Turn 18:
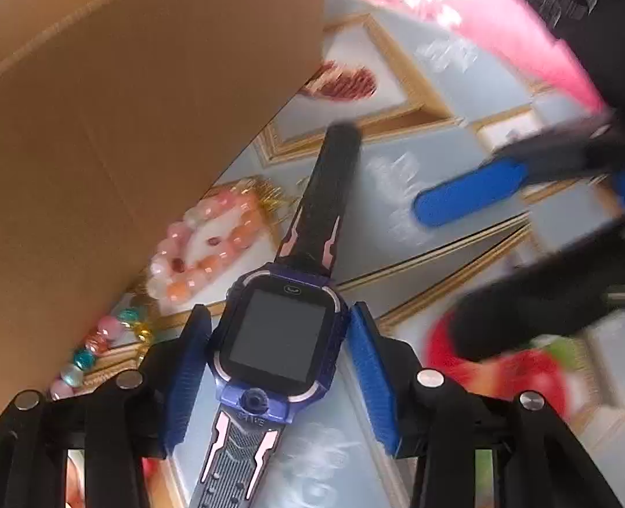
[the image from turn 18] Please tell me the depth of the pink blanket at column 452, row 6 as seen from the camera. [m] 0.218 m
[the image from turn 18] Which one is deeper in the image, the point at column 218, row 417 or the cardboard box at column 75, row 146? The point at column 218, row 417
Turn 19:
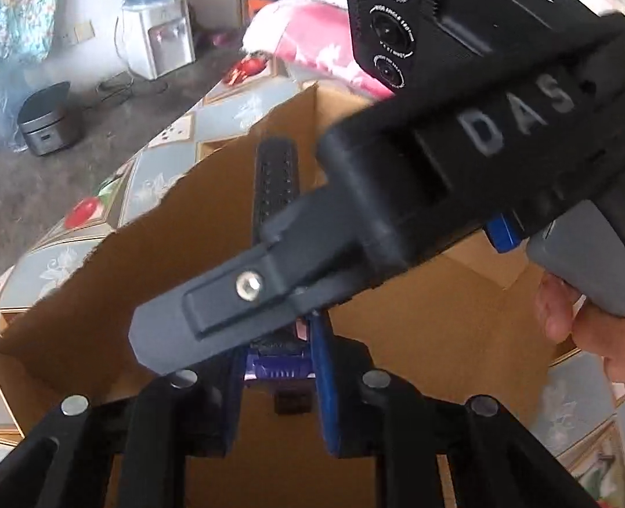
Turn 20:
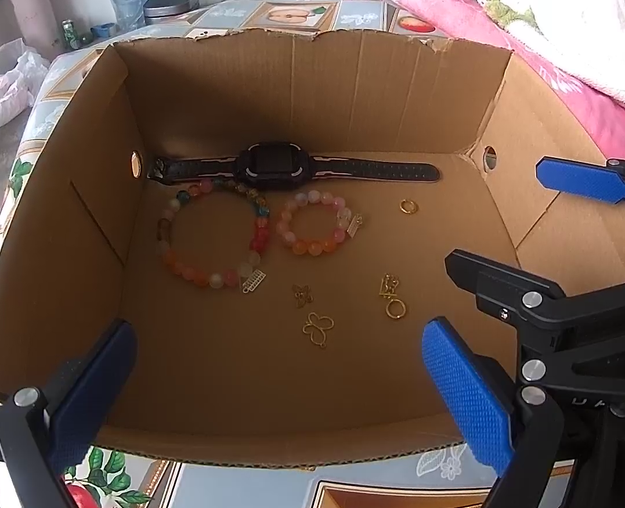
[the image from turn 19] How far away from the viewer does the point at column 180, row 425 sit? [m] 0.064 m
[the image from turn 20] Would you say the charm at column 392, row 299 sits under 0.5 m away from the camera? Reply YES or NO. YES
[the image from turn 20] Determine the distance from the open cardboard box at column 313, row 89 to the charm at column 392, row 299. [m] 0.163 m
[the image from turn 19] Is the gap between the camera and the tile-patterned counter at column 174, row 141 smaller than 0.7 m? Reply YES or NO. YES
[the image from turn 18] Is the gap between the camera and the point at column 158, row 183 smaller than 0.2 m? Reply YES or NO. YES
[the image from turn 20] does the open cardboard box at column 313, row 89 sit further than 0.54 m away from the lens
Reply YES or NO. NO
